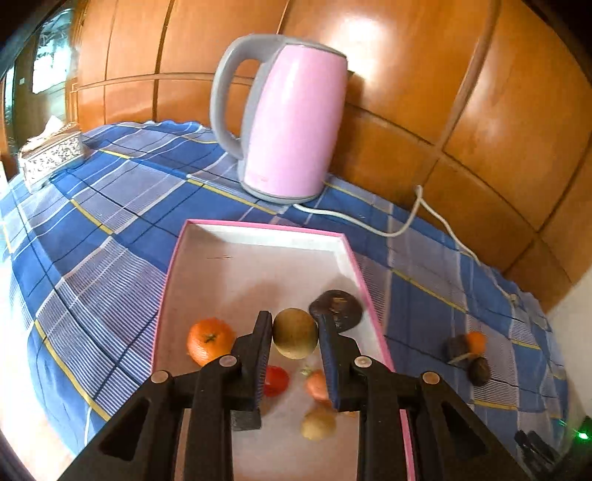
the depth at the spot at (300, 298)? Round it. About 23cm from the camera.
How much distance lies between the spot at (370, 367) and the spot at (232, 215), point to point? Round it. Just about 27cm.
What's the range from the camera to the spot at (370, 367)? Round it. That's 7cm.
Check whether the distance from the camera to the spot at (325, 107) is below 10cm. no
